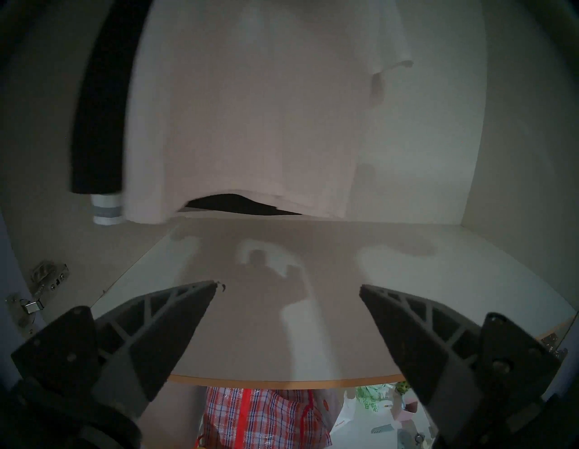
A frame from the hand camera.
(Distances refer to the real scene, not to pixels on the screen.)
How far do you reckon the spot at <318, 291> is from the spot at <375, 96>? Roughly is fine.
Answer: 53 centimetres
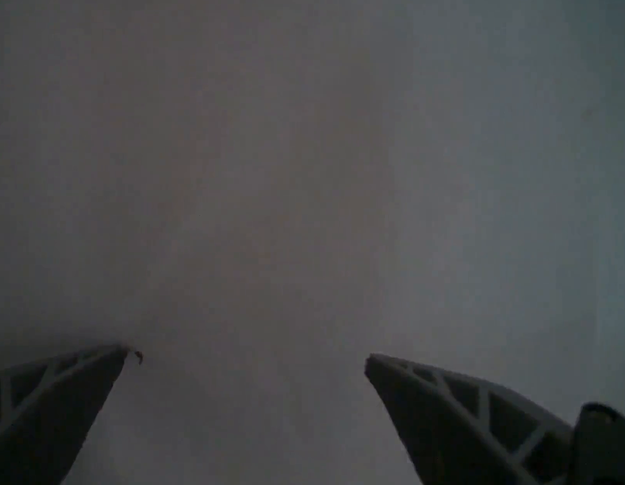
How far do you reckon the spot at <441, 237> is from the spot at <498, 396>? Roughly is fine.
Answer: 9 centimetres
